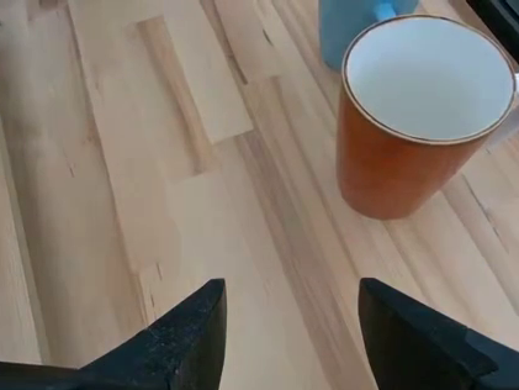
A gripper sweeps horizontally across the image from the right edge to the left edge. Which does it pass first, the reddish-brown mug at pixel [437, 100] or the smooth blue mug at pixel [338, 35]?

the reddish-brown mug

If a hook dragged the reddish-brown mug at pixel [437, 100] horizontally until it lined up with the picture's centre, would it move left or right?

left

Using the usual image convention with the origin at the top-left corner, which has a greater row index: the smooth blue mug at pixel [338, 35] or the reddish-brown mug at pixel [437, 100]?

the reddish-brown mug

